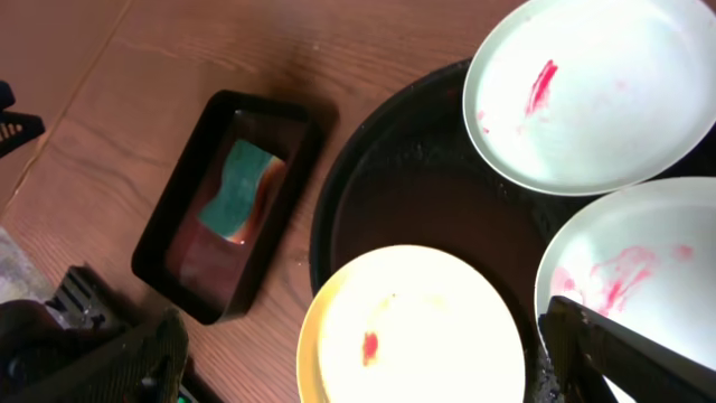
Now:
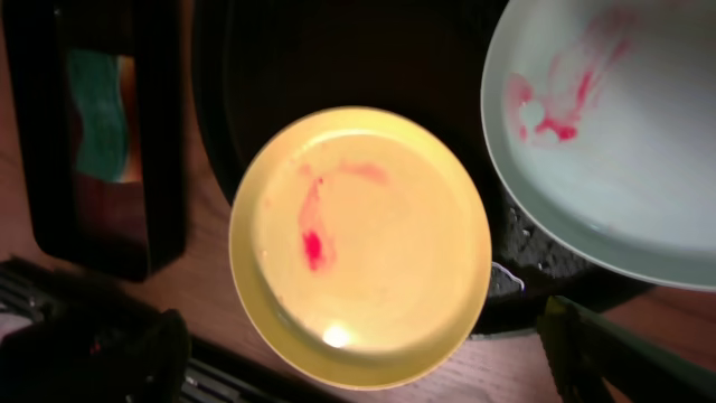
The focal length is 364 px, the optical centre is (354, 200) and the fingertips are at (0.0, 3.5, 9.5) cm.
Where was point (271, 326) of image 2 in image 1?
out of view
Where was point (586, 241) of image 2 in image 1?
out of view
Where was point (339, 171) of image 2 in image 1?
[410, 293]
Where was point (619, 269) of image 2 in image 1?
out of view
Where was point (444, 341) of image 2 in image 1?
out of view
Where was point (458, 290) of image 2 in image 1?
out of view
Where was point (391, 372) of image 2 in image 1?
out of view
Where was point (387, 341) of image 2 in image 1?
out of view
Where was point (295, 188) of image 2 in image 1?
[372, 296]
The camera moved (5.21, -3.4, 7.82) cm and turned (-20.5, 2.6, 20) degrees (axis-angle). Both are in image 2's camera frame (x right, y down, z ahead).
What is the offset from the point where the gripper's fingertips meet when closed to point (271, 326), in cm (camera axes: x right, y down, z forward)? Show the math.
In image 1: out of view, so can't triangulate
Depth ≈ 27.4 cm
Right of the camera = (x − centre x) × depth ÷ focal length = (271 − 354) × 27.4 ÷ 364 = -6.2 cm
Down from the camera = (y − centre y) × depth ÷ focal length = (326 − 200) × 27.4 ÷ 364 = 9.5 cm
From the fingertips = (right, down, depth) − fingertips = (-6.2, 9.5, 27.4) − (0.0, 3.5, 9.5) = (-6.2, 6.0, 17.9) cm
If I closed now, would that point be between the fingertips? no
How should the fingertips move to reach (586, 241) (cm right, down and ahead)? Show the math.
In image 1: out of view, so can't triangulate
Depth ≈ 20.2 cm
Right of the camera = (x − centre x) × depth ÷ focal length = (586 − 354) × 20.2 ÷ 364 = 12.9 cm
Down from the camera = (y − centre y) × depth ÷ focal length = (241 − 200) × 20.2 ÷ 364 = 2.3 cm
From the fingertips = (right, down, depth) − fingertips = (12.9, 2.3, 20.2) − (0.0, 3.5, 9.5) = (12.9, -1.2, 10.7) cm
If I closed now, would that point be between the fingertips? no
